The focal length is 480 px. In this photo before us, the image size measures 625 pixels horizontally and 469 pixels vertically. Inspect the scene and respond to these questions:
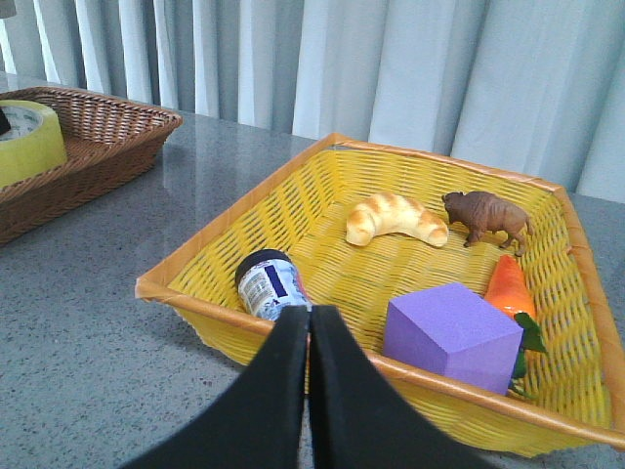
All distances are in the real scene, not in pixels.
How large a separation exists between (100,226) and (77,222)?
0.074 feet

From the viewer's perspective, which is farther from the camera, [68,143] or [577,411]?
[68,143]

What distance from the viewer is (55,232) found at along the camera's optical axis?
44.0 centimetres

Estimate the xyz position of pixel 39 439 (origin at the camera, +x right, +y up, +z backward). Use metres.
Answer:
(-0.152, -0.118, -0.264)

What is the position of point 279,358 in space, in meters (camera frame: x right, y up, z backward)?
(-0.007, -0.024, -0.087)

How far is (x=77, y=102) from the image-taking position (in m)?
0.631

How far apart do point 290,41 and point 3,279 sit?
47.1cm

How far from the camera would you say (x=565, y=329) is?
1.019 ft

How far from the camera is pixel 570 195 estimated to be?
60.2cm

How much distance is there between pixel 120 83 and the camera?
0.815 m

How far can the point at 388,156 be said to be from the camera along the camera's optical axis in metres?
0.507

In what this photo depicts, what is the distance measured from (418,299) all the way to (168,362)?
16.8 centimetres

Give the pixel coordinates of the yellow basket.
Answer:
(195, 294)

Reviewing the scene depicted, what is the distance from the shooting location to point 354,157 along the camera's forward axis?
0.511 meters

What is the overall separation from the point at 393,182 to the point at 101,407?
343 mm

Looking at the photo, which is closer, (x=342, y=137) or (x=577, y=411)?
(x=577, y=411)

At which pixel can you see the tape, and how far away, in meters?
[24, 136], 0.446 meters

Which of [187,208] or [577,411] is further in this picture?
[187,208]

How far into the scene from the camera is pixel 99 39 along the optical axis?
2.564ft
